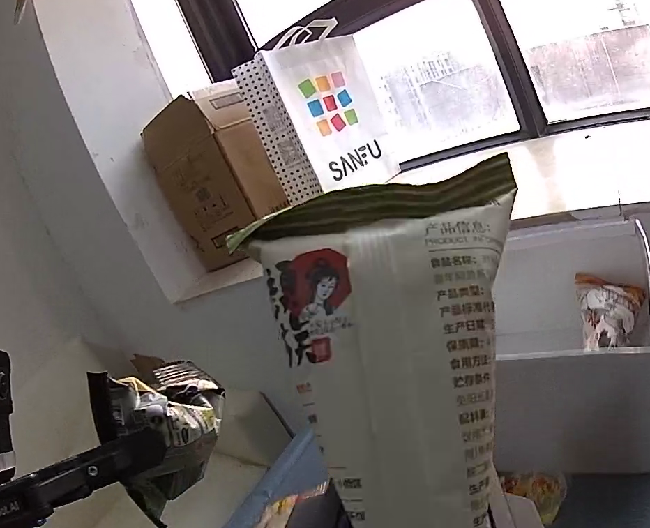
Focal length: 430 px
[INFO] range delta the spot at pixel [298, 12] minus the spot at pixel [89, 459] (cm): 92.8
[INFO] the spot at pixel [587, 88] depth estimate (cm): 77.9
[INFO] the spot at pixel [544, 328] observed depth (cm): 43.1
[INFO] depth of the spot at pixel [65, 183] (cm): 100.4
[INFO] true distance the spot at pixel [284, 365] to the spot at pixel [298, 12] (cm): 97.0
[INFO] front-most of the spot at pixel [284, 365], the spot at pixel [588, 502]: spot at pixel [588, 502]
[INFO] 3D dist the spot at pixel [588, 502] to the spot at pixel [89, 459] (cm): 32.1
